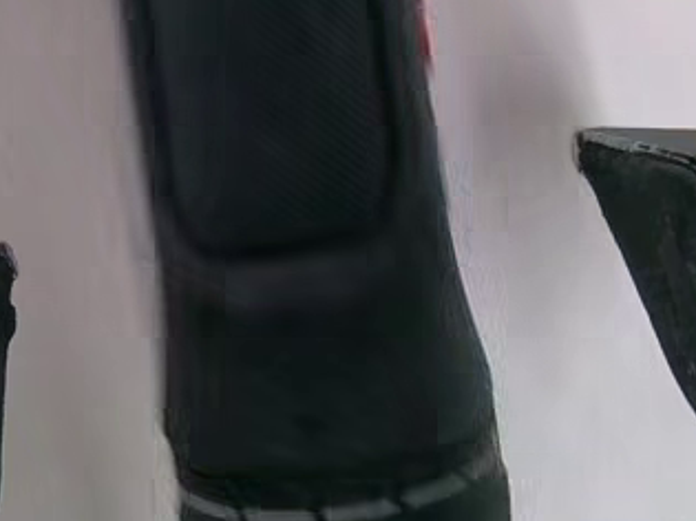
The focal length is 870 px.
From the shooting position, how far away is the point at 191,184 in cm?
8.9

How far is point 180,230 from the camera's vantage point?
0.091 m

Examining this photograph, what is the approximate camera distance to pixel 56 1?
4.39 inches

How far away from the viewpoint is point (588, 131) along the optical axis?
0.365 feet

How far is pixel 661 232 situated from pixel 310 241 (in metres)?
0.035

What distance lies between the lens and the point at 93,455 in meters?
0.115

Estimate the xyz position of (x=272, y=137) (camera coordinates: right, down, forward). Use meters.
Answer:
(-0.008, -0.012, 0.088)

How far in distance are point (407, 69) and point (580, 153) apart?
0.031 meters

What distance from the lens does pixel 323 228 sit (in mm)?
90

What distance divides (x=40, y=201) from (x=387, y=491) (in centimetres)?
5.9

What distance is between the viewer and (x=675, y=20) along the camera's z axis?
11.4cm

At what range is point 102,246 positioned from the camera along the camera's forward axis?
0.115m

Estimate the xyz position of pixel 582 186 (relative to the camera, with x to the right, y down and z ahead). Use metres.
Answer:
(0.029, -0.009, 0.113)

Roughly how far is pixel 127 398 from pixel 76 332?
0.011m

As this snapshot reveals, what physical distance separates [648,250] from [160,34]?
0.056 metres

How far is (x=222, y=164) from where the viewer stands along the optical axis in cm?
8.8

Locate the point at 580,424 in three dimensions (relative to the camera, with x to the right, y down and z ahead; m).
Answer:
(0.026, 0.018, 0.105)

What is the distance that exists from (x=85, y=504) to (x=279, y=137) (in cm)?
5.9
